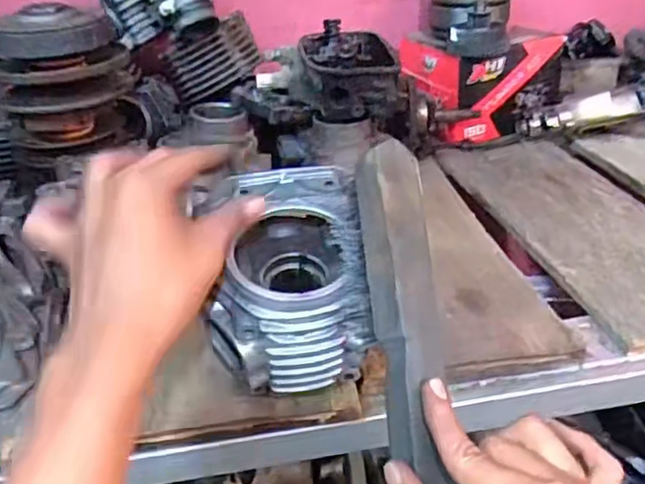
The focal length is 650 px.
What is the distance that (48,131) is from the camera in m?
0.621

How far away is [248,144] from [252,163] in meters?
0.023

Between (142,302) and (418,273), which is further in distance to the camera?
(418,273)

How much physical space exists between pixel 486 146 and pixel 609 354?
1.334 feet

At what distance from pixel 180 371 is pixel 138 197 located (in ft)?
0.602

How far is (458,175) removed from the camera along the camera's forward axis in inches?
30.89

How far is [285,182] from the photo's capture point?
43.1 cm

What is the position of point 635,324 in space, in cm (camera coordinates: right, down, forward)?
(24.3, 6.4, 50.9)

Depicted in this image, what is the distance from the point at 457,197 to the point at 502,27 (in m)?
0.229

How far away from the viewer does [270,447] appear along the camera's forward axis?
0.865 metres

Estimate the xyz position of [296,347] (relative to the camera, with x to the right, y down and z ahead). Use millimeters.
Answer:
(-16, 67, 409)

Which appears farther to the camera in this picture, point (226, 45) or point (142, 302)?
point (226, 45)

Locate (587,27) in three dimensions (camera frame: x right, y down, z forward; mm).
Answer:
(371, -301, 918)

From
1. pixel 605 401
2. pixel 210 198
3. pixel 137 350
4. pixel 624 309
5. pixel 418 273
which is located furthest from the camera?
pixel 624 309

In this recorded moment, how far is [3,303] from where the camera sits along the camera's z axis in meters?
0.447

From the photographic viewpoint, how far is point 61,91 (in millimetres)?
642

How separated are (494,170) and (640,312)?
286 mm

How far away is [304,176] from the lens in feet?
1.423

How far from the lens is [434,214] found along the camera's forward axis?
701 millimetres

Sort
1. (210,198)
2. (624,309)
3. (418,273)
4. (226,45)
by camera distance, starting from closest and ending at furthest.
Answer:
(418,273)
(210,198)
(624,309)
(226,45)

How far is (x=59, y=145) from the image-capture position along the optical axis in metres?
0.632

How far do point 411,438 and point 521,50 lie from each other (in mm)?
644

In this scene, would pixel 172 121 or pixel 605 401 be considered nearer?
pixel 605 401
